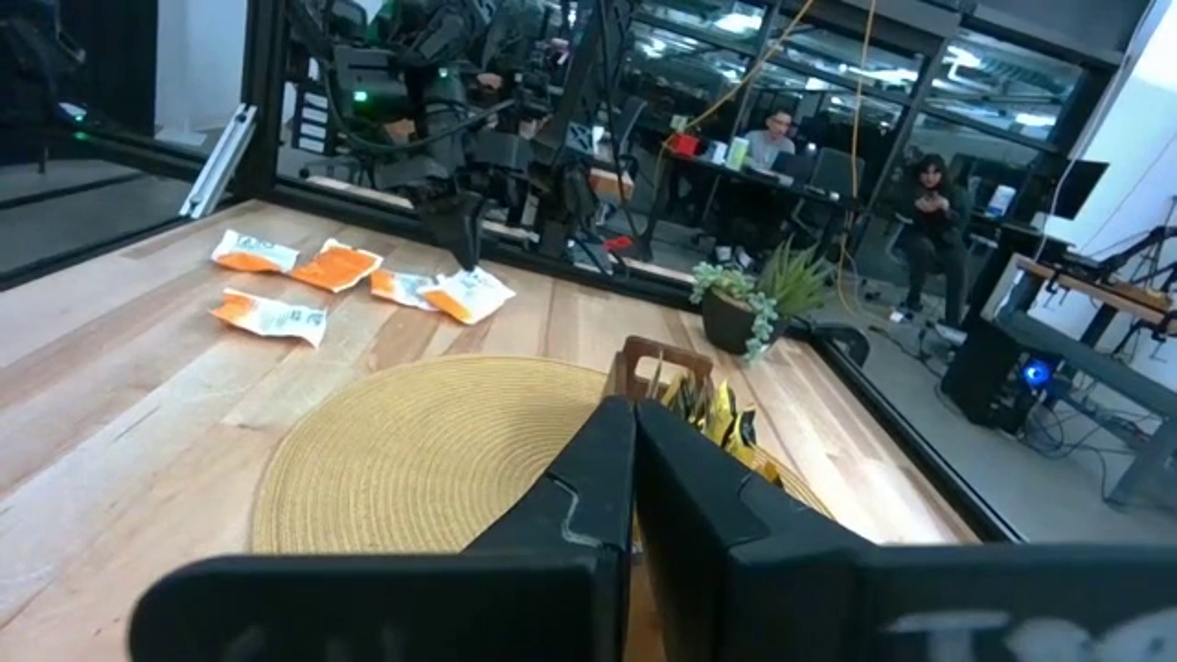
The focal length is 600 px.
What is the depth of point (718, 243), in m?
4.001
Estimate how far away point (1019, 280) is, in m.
3.409
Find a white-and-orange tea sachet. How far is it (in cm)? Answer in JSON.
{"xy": [267, 319], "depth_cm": 45.9}
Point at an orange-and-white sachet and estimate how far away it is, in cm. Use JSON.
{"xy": [341, 265], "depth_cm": 57.2}
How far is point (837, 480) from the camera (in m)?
0.471
